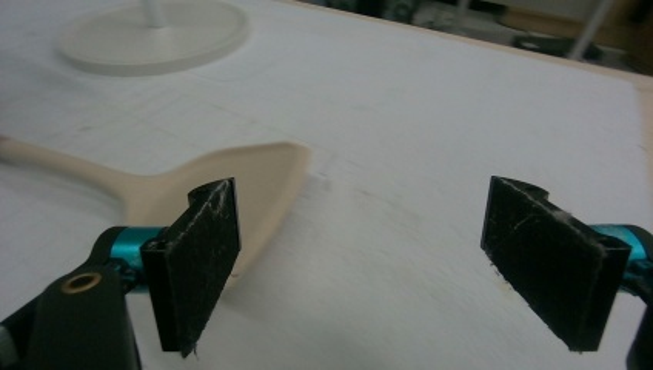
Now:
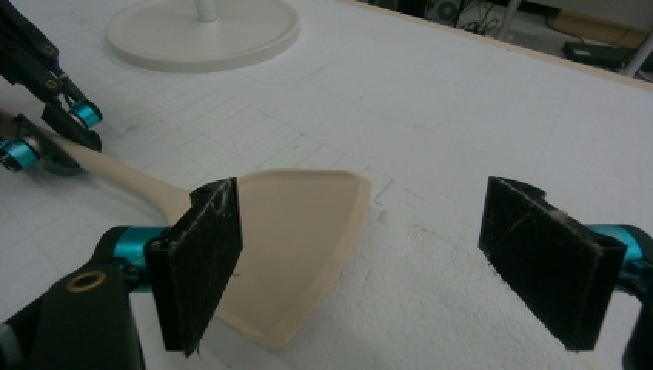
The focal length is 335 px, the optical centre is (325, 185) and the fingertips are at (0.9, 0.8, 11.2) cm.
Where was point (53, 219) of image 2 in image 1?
[7, 216]
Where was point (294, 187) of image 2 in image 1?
[243, 164]
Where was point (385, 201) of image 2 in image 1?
[329, 171]
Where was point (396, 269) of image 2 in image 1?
[339, 227]
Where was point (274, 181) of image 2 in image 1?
[224, 160]
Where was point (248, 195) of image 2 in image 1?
[201, 174]
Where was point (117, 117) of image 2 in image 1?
[71, 120]
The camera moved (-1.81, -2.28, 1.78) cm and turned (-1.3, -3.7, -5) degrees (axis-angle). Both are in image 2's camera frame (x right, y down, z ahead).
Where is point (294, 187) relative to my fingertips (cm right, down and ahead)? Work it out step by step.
In image 1: (243, 164)
Lens distortion: small
Corrected for the turn = (243, 164) rotated by (1.3, 3.7, 5) degrees = (268, 151)
Disparity in y = 151 - 187 = -36 px
Pixels from centre = 151 - 185 = -34 px
Depth = (focal length * move down - pixels from centre * move ahead) / disparity = (335 * (-2.28) - (-34) * 1.78) / (-36) = (-763.8 - (-60.52)) / (-36) = -703.28 / (-36) = 19.5 cm
Right of the camera = (x - centre x) * depth / focal length = (294 - 325) * 19.5 / 335 = -1.8 cm
Down from the camera = (y - centre y) * depth / focal length = (187 - 185) * 19.5 / 335 = 0.1 cm
Offset = (right, down, depth) - fingertips = (-1.8, 0.1, 19.5) - (0.9, 0.8, 11.2) = (-2.7, -0.7, 8.3) cm
Would the fingertips close on that exact spot? no
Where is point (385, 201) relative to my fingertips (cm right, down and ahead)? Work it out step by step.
In image 1: (329, 171)
Lens distortion: small
Corrected for the turn = (329, 171) rotated by (1.3, 3.7, 5) degrees = (352, 165)
Disparity in y = 165 - 201 = -36 px
Pixels from centre = 165 - 185 = -20 px
Depth = (focal length * move down - pixels from centre * move ahead) / disparity = (335 * (-2.28) - (-20) * 1.78) / (-36) = (-763.8 - (-35.6)) / (-36) = -728.2 / (-36) = 20.2 cm
Right of the camera = (x - centre x) * depth / focal length = (385 - 325) * 20.2 / 335 = 3.6 cm
Down from the camera = (y - centre y) * depth / focal length = (201 - 185) * 20.2 / 335 = 1.0 cm
Offset = (right, down, depth) - fingertips = (3.6, 1.0, 20.2) - (0.9, 0.8, 11.2) = (2.7, 0.2, 9.0) cm
Would the fingertips close on that exact spot? no
